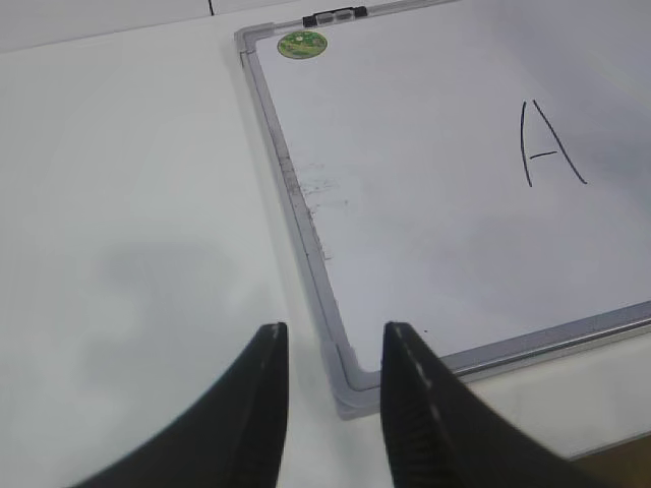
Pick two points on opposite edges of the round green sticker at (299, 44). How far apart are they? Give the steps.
True span ≈ 5.5 cm
Opposite edges: (278, 44), (327, 44)
Span in pixels = 327 - 278 = 49 px
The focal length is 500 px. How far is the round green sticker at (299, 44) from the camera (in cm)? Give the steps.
Depth = focal length × true span / span in pixels = 500 × 5.5 / 49 = 56.1 cm
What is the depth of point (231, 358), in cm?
33.9
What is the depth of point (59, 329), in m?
0.36
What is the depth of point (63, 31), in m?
0.61
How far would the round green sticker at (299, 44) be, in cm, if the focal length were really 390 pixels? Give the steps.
Depth = focal length × true span / span in pixels = 390 × 5.5 / 49 = 43.8 cm
